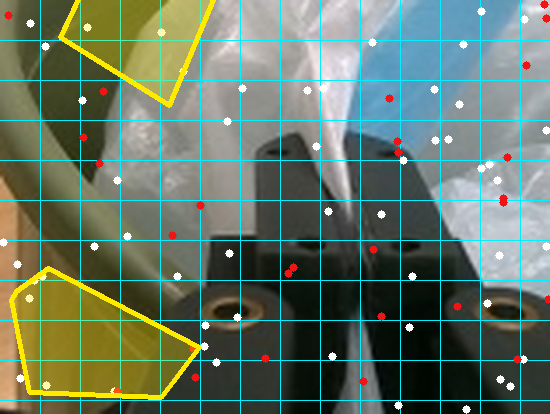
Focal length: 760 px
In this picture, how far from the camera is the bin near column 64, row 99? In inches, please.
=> 8.9 inches.
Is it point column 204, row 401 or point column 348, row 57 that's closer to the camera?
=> Point column 204, row 401.
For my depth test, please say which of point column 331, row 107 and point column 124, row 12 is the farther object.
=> Point column 124, row 12.
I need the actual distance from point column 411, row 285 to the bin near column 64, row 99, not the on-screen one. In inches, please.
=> 6.6 inches.
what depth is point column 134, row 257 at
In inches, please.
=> 4.6 inches.
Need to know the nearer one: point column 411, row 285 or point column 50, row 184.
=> Point column 411, row 285.
